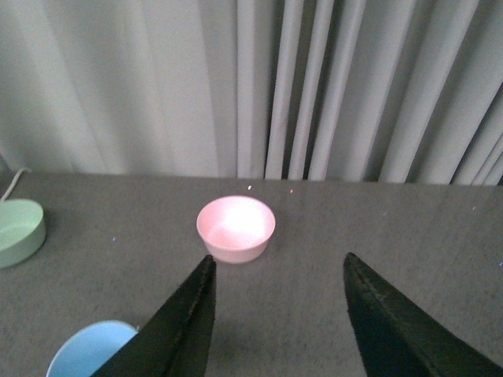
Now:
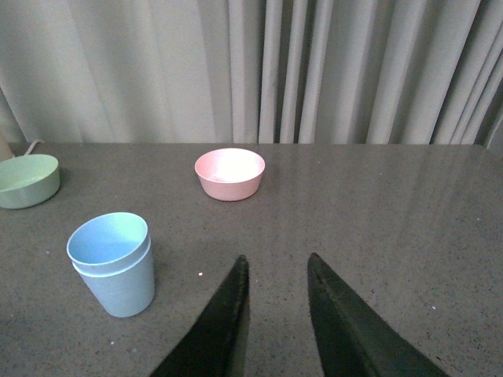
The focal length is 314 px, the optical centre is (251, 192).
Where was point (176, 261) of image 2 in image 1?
hidden
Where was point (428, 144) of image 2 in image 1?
[449, 183]
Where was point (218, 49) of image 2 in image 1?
[225, 81]
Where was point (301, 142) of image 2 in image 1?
[311, 179]
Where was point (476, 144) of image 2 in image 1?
[500, 185]
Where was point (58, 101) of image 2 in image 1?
[45, 128]
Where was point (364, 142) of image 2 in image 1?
[378, 178]
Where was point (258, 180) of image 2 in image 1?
[267, 240]
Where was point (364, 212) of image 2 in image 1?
hidden
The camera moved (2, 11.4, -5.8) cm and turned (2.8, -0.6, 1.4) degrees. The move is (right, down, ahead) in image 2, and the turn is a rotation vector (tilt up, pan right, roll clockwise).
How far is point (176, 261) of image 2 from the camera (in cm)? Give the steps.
Match in image 1: hidden, so can't triangulate
Depth: about 41.1 cm
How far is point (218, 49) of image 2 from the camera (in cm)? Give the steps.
Match in image 1: (225, 81)
Lens distortion: small
With the camera's turn undone = (225, 81) rotated by (-2.8, 0.6, -1.4) degrees = (226, 99)
Parallax in y = 99 - 49 = 50 px
Pixels from centre = 99 - 192 = -93 px
Depth = (focal length * move down - pixels from centre * move ahead) / parallax = (314 * 11.4 - (-93) * (-5.8)) / 50 = (3579.6 - 539.4) / 50 = 3040.2 / 50 = 60.8 cm
